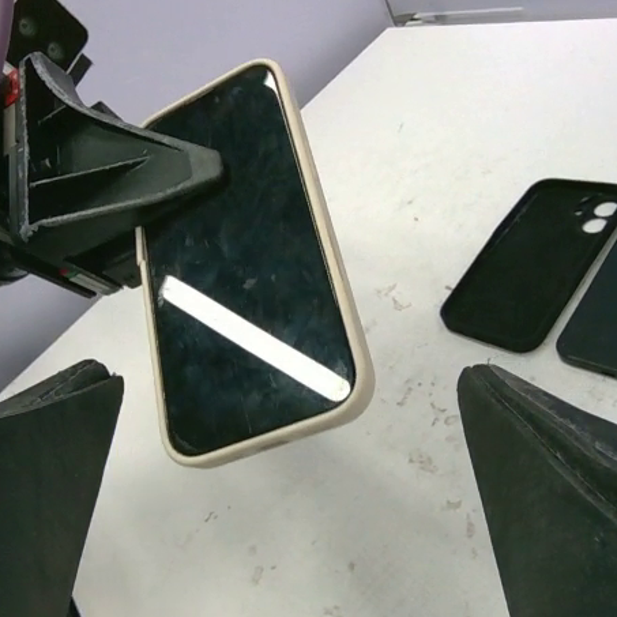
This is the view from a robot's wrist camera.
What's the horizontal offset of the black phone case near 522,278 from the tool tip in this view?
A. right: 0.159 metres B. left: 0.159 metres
A
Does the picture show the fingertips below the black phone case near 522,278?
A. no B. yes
B
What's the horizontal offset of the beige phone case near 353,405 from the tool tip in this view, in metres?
right: 0.019 metres
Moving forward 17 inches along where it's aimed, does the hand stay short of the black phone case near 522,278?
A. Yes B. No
B
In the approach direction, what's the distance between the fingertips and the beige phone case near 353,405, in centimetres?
0.6 centimetres
